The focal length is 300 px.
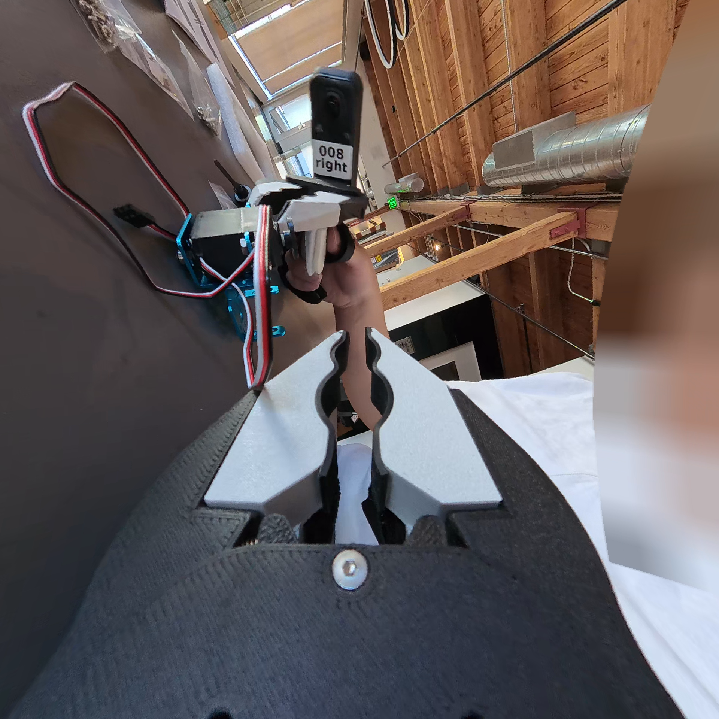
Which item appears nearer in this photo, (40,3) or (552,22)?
(40,3)

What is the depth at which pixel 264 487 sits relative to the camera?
67mm

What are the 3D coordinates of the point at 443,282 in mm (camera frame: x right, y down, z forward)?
(702, -649, 2530)

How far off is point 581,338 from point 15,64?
452.2cm

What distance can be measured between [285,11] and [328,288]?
7.08 metres

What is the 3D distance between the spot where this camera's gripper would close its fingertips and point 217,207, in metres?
0.16

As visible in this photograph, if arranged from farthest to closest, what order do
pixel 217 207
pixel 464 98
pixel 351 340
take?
pixel 464 98 > pixel 351 340 > pixel 217 207

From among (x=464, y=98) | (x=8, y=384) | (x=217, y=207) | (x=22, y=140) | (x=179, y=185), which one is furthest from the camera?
(x=464, y=98)

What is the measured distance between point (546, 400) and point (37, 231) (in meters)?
0.37

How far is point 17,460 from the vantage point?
2.61 inches

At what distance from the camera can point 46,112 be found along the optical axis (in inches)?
4.23

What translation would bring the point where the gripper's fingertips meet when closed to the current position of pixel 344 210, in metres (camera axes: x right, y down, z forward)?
(-0.011, -0.101, 0.082)

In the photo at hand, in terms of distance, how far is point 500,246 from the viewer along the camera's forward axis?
2.43 metres

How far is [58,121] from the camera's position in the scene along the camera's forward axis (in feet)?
0.36

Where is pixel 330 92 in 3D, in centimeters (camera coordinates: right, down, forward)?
(-2.4, -22.2, 25.1)

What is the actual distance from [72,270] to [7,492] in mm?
67

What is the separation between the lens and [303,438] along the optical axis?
79 millimetres

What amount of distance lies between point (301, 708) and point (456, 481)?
0.04 metres

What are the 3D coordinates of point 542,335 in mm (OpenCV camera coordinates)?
(2473, -327, 4078)

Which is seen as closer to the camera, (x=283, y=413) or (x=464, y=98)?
(x=283, y=413)

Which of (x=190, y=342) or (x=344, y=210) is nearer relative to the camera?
(x=190, y=342)

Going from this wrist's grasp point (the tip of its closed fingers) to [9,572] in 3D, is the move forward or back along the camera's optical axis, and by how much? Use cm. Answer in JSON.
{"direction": "back", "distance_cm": 9.4}

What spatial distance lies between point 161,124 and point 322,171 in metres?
0.15

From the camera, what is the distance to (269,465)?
72 millimetres

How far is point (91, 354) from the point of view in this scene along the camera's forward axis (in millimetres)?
91

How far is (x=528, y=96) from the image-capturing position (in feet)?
9.75

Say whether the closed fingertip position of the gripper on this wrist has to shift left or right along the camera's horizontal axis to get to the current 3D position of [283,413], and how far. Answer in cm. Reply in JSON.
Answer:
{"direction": "left", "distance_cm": 2.1}
